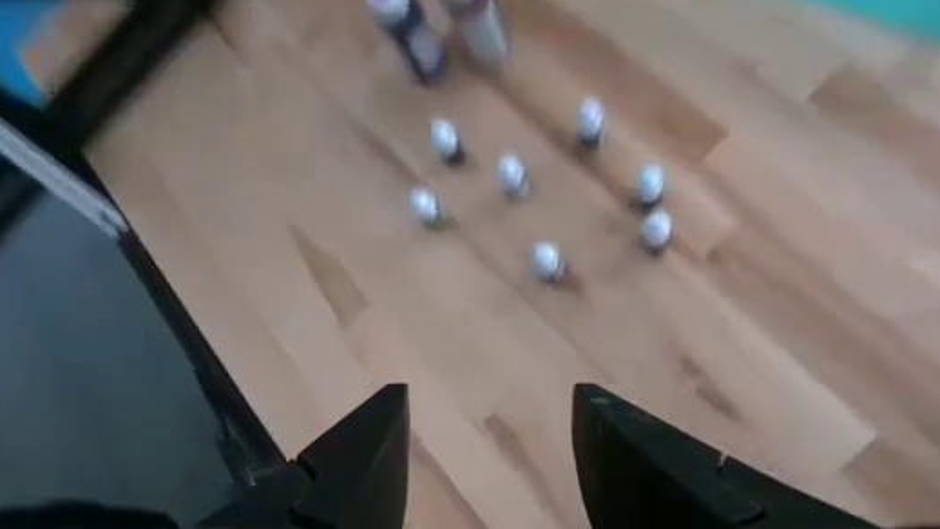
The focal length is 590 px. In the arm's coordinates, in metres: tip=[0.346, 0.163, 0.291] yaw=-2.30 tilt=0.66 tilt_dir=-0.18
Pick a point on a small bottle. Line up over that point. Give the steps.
Small bottle: pixel (413, 31)
Spot straight below the gripper: (626, 417)
Error right in the picture ≈ -0.126 m
Error up in the picture ≈ 0.273 m
Picture right, in the arm's axes = (cos(yaw), sin(yaw)) = (cos(-2.30), sin(-2.30)) = (-0.666, -0.746)
Picture up, in the arm's axes = (-sin(yaw), cos(yaw)) = (0.746, -0.666)
Move = error right * picture right + error up * picture up = -0.126 * (-0.666, -0.746) + 0.273 * (0.746, -0.666) = (0.288, -0.088) m
New position = tip + move = (0.346, 0.163) + (0.288, -0.088) = (0.634, 0.075) m
Length of the move = sqrt(0.288^2 + (-0.088)^2) = 0.301 m
Lined up to begin with (within 0.02 m)? 0.301 >= 0.02, so no
